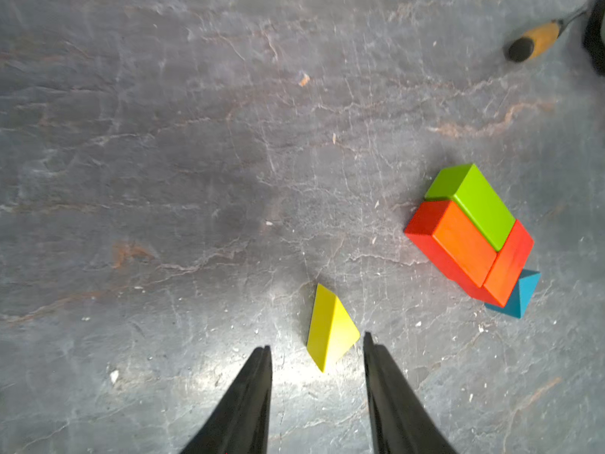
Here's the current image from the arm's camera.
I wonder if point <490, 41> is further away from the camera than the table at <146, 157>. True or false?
True.
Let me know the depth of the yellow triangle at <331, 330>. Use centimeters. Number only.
14.7
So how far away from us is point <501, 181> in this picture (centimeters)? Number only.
22.3
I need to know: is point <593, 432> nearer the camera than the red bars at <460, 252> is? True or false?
False.
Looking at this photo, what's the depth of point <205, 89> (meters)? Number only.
0.145
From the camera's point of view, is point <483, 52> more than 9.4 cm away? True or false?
True.
